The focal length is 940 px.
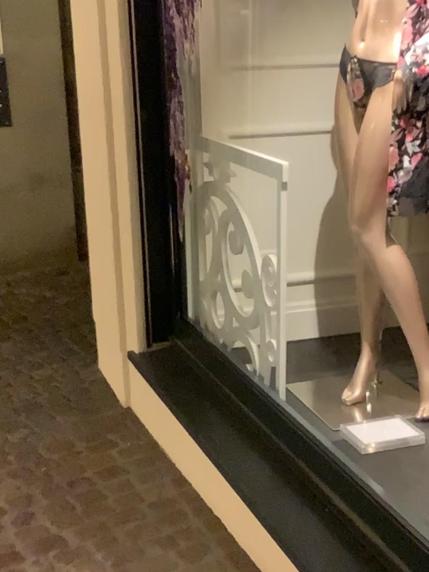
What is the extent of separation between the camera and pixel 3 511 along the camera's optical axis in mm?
2931

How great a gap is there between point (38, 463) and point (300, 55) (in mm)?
1691

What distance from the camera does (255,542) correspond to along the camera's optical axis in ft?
8.03

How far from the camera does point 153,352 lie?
341 centimetres

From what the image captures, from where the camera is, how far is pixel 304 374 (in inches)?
154

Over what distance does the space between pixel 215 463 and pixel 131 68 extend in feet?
4.65

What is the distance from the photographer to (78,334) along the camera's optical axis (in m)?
4.59

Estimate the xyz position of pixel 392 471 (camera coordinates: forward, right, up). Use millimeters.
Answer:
(2939, 560, -585)

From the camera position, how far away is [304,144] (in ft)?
11.2

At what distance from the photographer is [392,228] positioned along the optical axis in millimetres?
3403

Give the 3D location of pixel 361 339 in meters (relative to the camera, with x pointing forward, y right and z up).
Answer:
(3.30, 0.52, -0.19)

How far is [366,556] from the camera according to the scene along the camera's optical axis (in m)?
2.06

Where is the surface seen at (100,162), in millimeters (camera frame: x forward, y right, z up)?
(3493, -418, 455)

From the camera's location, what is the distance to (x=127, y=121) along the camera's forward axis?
3341 millimetres
